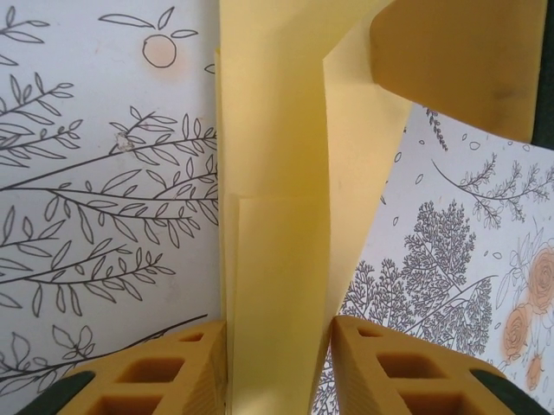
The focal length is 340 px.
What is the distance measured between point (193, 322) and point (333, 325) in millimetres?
38

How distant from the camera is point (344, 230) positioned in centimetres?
10.2

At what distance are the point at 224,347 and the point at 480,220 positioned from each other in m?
0.139

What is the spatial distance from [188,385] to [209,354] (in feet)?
0.041

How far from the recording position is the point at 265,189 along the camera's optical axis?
0.311 feet

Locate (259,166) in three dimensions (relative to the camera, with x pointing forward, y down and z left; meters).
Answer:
(0.094, -0.011, 0.004)

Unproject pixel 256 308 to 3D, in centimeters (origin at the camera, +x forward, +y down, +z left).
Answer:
(9.7, 2.9, 0.5)

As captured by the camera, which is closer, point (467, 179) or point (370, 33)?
point (370, 33)

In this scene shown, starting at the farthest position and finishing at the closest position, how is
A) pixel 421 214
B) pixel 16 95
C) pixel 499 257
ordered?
1. pixel 499 257
2. pixel 421 214
3. pixel 16 95

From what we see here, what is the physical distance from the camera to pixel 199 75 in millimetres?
89

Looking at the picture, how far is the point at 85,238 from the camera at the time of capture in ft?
0.254

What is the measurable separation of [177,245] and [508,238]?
17.4 cm

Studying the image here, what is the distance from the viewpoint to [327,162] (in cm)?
9.8

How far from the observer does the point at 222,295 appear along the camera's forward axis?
9.5 cm

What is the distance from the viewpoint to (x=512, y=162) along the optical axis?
177 millimetres

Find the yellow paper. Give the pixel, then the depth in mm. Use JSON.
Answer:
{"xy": [277, 173], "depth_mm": 95}

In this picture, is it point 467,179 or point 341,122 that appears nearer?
point 341,122

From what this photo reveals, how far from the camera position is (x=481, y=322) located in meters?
0.168
